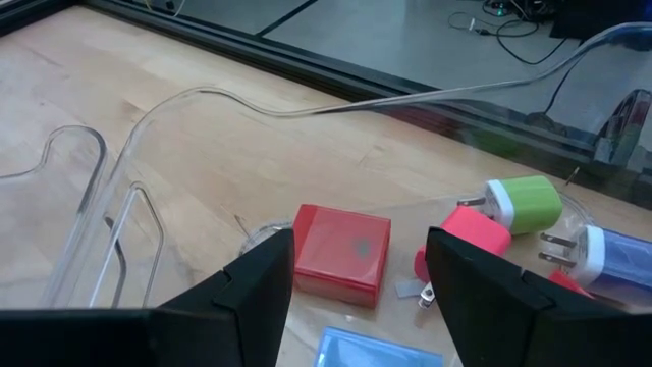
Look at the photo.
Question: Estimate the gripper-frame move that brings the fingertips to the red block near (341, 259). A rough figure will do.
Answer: Along the gripper's own axes, the red block near (341, 259) is offset from the fingertips by 0.00 m to the left, 0.04 m down and 0.06 m forward.

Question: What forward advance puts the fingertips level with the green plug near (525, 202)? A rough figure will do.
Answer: The along-axis distance from the fingertips to the green plug near (525, 202) works out to 0.07 m.

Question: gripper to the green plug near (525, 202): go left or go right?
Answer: In the photo, the green plug near (525, 202) is found to the right of the gripper.

